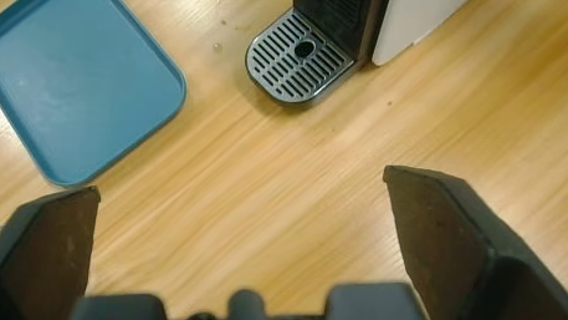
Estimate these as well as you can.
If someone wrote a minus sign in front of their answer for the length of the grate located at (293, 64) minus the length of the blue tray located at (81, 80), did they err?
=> no
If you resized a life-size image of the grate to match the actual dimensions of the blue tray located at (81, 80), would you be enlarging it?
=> yes
